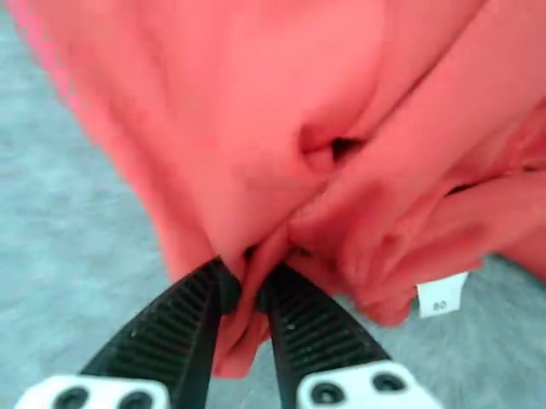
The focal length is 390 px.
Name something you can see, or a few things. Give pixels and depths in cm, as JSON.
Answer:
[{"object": "white label", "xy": [443, 297], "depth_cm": 12.3}]

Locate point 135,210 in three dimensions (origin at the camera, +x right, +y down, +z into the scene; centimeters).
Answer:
(-4.3, 0.3, 12.9)

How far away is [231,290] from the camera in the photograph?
117 millimetres

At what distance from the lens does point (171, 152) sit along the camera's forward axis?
0.12m

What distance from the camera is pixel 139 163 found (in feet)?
0.39

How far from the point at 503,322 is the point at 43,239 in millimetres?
165

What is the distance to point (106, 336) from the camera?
14.6 cm

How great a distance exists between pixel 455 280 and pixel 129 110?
0.364ft

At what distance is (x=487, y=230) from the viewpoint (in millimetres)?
113

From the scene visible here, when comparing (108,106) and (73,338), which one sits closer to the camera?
(108,106)

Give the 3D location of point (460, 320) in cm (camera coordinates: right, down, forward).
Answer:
(7.1, 4.3, 14.1)

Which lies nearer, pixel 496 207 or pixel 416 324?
pixel 496 207

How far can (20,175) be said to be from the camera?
12.5 centimetres

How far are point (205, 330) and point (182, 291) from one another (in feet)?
0.05

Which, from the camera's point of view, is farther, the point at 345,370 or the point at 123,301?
the point at 123,301

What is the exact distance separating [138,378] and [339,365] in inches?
1.63

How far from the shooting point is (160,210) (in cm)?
12.2

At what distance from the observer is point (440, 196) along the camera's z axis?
0.11 metres
